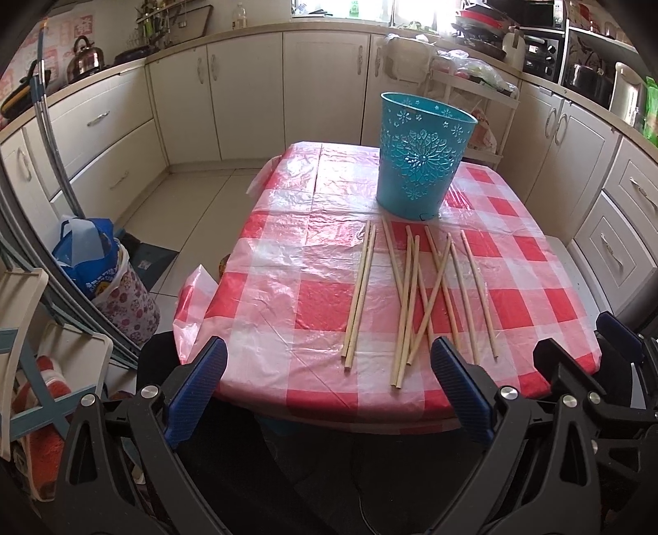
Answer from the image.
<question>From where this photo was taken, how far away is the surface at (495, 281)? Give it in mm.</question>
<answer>Close to 271 millimeters.</answer>
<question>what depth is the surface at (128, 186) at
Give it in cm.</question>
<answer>It's roughly 92.6 centimeters from the lens.</answer>
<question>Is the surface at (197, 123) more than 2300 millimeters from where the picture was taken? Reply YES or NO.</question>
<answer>NO</answer>
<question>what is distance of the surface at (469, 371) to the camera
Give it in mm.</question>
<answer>79 millimeters.</answer>
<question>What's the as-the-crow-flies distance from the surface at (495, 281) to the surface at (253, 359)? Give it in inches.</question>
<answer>My estimate is 11.5 inches.</answer>
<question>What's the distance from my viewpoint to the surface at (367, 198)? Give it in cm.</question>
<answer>About 37.4 centimeters.</answer>
